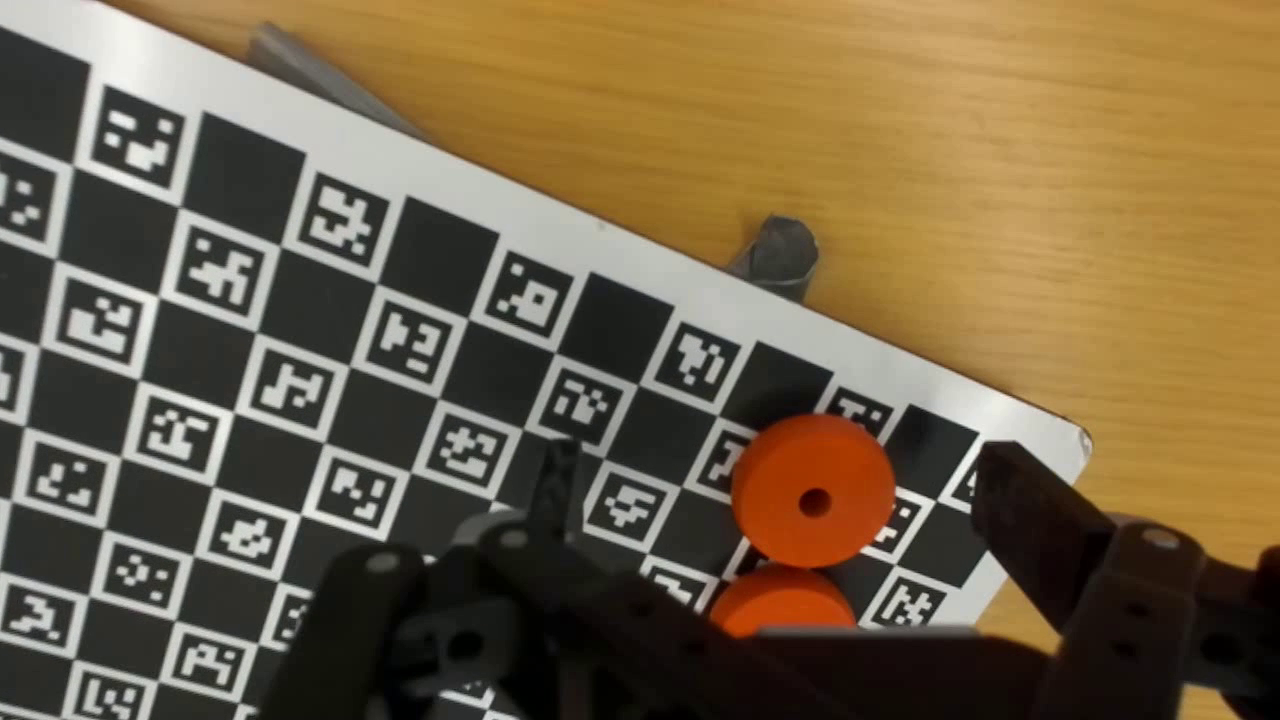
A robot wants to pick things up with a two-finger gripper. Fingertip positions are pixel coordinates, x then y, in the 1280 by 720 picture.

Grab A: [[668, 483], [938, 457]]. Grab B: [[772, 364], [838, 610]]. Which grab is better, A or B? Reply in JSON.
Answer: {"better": "A", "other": "blocked"}

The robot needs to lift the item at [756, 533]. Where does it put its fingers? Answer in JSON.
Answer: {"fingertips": [[694, 535], [919, 423]]}

